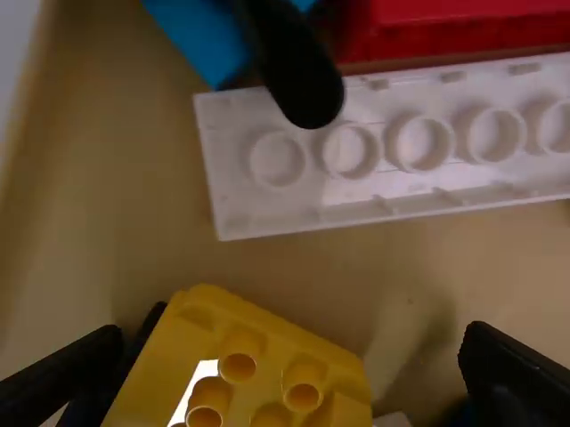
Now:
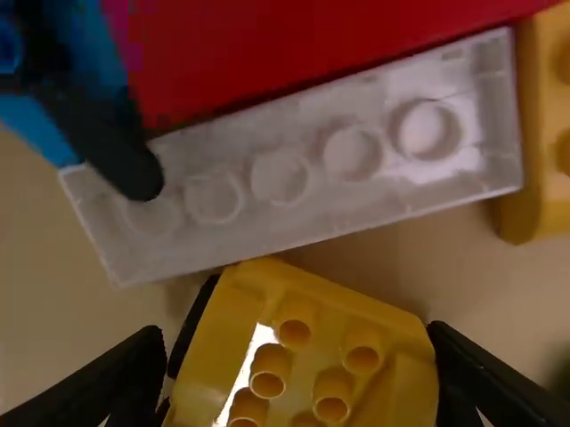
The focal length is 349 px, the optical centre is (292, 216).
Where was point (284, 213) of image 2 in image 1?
[415, 180]
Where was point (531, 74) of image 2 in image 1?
out of view
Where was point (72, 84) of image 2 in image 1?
out of view
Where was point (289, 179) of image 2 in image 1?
[431, 147]
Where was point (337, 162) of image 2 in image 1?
[480, 138]
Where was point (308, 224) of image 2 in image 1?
[433, 195]
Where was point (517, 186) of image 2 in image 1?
out of view
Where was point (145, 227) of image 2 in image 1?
[271, 171]
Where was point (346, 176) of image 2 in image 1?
[482, 153]
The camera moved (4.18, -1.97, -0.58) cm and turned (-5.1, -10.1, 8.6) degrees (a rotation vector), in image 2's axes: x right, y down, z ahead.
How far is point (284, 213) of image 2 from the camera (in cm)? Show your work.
Match in image 1: (415, 180)
Lens distortion: small
With the camera's turn undone = (415, 180) rotated by (5.1, 10.1, -8.6) degrees = (482, 119)
Shift in x = 482 − 284 = 198 px
Pixels from centre = 482 − 292 = 190 px
Depth = (focal length × move right − pixels from centre × move ahead) / shift = (349 × 4.18 − 190 × (-0.58)) / 198 = (1458.82 − (-110.2)) / 198 = 1569.02 / 198 = 7.9 cm
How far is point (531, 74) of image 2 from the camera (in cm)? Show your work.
Match in image 1: out of view, so can't triangulate
Depth ≈ 6.2 cm
